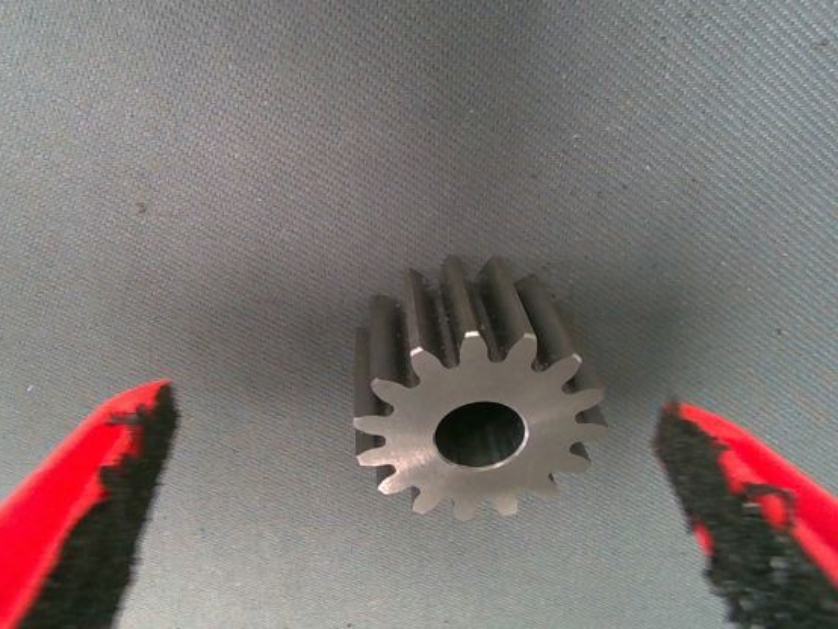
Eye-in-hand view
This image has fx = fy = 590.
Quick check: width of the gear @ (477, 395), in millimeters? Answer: 41
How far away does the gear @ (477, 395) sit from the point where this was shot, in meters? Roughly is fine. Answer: 0.10
